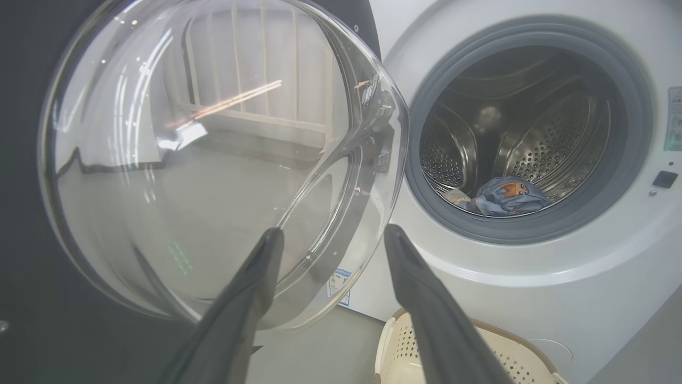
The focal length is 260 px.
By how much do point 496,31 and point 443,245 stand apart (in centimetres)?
34.9

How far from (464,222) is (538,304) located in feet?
0.66

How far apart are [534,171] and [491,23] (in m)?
0.47

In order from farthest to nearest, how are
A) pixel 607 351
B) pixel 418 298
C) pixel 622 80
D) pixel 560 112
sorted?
pixel 560 112, pixel 607 351, pixel 622 80, pixel 418 298

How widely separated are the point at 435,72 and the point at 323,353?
0.59 meters

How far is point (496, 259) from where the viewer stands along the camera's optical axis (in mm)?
469

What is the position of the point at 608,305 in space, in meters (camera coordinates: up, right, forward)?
(-0.168, 0.443, 0.411)

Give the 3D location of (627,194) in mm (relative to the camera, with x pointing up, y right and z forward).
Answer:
(16, 414, 358)

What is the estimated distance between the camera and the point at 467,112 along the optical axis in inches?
27.15

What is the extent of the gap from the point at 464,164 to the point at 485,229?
334 mm

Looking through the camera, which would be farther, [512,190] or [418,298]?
[512,190]

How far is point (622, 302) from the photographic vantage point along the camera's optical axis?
15.77 inches

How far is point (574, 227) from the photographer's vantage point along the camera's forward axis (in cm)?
40.0

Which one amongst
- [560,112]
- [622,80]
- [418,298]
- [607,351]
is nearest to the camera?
[418,298]

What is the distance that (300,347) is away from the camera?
57.5 centimetres

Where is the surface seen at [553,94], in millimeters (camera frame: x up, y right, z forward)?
(264, 500, 596)

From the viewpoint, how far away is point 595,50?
305mm

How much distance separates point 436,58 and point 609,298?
1.571ft

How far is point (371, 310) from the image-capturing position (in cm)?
61.9

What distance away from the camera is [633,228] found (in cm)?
37.0

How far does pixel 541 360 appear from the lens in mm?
441

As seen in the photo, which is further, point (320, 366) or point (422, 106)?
point (320, 366)

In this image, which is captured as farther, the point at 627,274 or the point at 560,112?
the point at 560,112
